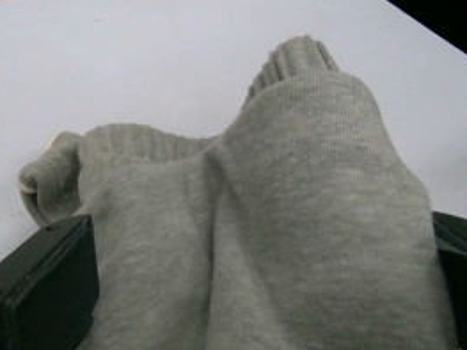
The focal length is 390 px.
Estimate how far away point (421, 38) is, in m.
0.358
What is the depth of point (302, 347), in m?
0.071
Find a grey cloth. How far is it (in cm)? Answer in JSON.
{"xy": [274, 317], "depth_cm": 7.5}
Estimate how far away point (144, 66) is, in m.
0.253
